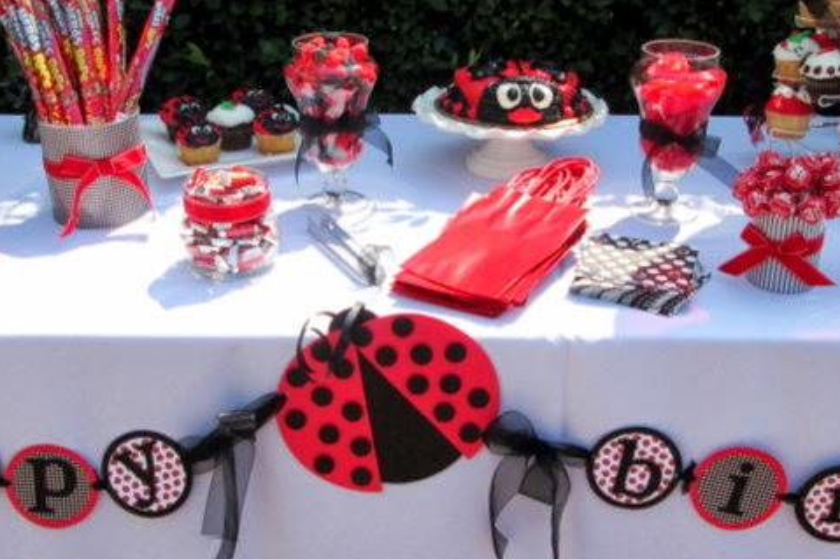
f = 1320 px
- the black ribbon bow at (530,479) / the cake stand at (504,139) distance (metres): 0.56
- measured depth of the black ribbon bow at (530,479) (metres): 1.57
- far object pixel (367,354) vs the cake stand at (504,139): cake stand at (504,139)
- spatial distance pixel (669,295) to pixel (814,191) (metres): 0.22
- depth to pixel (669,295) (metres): 1.58
